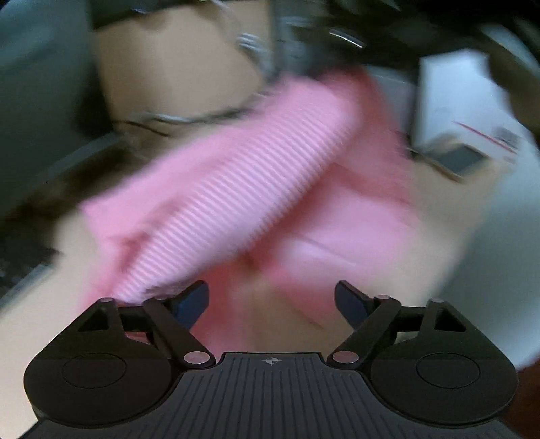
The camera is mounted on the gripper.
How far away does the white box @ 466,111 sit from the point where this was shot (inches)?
around 14.4 in
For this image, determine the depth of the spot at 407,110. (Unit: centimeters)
around 29.6 cm
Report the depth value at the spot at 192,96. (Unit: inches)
around 19.6 in
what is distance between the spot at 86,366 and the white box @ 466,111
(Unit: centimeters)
around 61.7 cm
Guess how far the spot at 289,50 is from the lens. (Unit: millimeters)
around 441 mm
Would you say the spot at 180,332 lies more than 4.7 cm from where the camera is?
yes
